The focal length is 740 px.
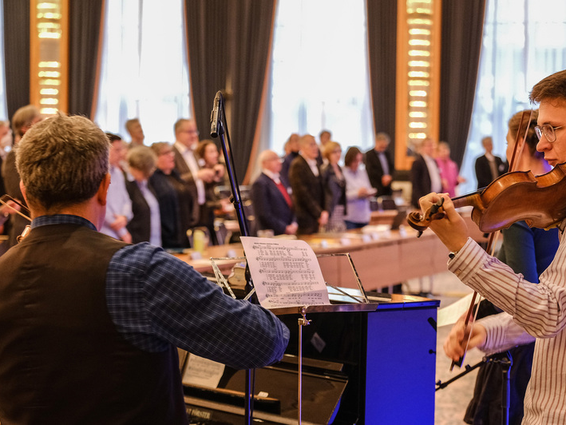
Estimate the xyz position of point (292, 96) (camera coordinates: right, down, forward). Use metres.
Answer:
(0.17, -2.02, 12.80)

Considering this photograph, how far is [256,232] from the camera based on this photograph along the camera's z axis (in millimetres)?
6592

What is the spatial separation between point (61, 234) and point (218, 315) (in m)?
0.33

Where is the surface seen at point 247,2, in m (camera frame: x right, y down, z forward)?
(-0.60, -3.50, 12.34)

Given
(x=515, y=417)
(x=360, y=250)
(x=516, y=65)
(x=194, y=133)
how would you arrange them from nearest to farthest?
(x=515, y=417) < (x=360, y=250) < (x=194, y=133) < (x=516, y=65)

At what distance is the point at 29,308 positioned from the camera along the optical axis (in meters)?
1.37

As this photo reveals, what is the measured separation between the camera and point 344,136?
41.4ft

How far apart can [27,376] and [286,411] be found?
40.5 inches

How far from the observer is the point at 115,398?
1.37 metres

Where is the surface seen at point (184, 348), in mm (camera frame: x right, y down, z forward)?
(-184, 256, 1394)

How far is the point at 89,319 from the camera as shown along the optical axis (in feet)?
4.42

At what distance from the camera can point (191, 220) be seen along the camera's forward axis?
6.22 metres

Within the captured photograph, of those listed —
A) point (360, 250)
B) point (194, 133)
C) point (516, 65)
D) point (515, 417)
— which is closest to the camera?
point (515, 417)

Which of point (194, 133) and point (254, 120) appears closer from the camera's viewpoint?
point (194, 133)

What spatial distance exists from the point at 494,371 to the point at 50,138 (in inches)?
75.9

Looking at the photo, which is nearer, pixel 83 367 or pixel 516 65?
pixel 83 367

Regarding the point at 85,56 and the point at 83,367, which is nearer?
the point at 83,367

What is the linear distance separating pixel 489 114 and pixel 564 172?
11.2 meters

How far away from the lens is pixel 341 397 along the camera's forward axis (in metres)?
2.20

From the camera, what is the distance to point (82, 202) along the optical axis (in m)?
1.45

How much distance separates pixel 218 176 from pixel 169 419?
18.1 feet

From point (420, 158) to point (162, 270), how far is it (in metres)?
8.28

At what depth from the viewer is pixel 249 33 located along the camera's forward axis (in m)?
12.4
